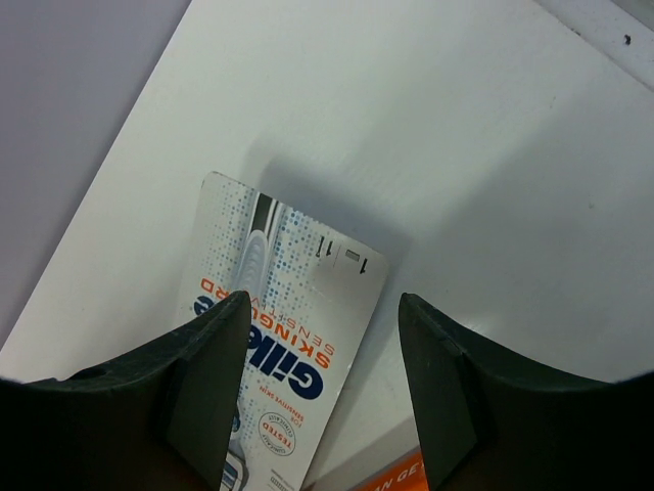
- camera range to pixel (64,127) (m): 0.269
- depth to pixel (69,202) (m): 0.325
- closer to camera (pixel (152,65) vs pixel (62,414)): pixel (62,414)
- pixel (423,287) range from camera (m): 0.181
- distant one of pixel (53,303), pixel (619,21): pixel (53,303)
